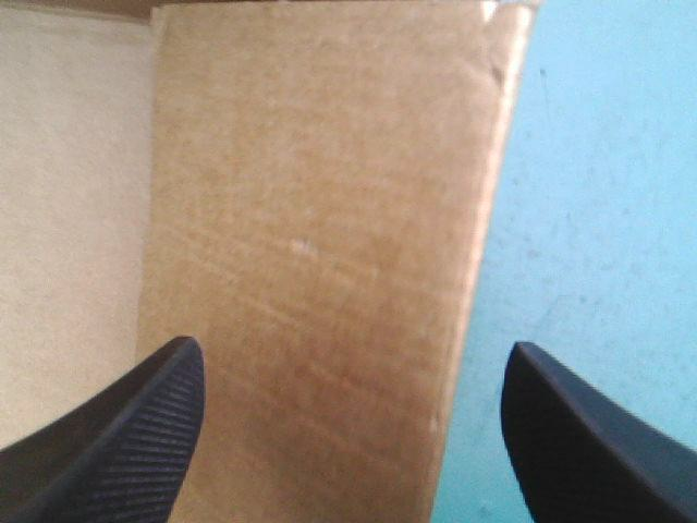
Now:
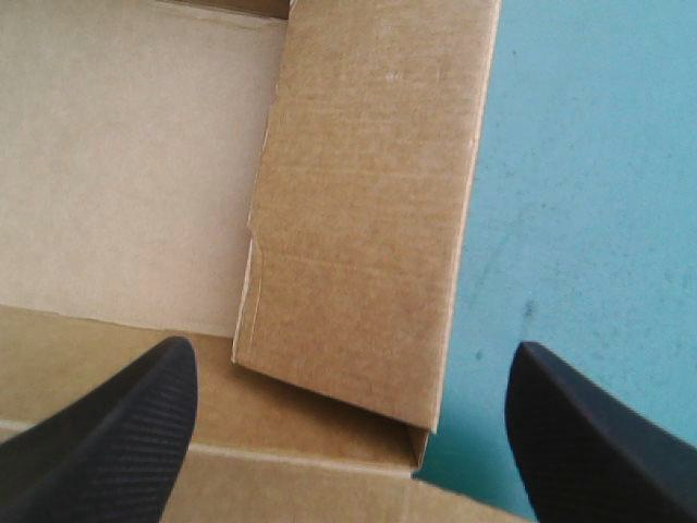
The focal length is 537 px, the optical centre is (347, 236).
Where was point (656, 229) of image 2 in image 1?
out of view
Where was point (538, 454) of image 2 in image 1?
on the gripper
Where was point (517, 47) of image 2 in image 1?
[548, 63]
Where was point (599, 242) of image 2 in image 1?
[664, 351]
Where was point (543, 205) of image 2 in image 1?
[583, 298]
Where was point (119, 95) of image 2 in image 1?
out of view
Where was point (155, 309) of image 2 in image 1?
hidden
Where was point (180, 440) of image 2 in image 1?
on the gripper
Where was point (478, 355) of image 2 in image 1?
[485, 512]
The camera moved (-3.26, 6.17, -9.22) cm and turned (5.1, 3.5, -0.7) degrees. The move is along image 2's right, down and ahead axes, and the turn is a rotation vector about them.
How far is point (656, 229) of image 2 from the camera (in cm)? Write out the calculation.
Match in image 1: out of view, so can't triangulate
Depth by eye ≈ 30.8 cm
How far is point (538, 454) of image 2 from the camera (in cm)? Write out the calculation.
Match in image 1: it moves with the camera, so can't triangulate
Depth by eye ≈ 10.6 cm
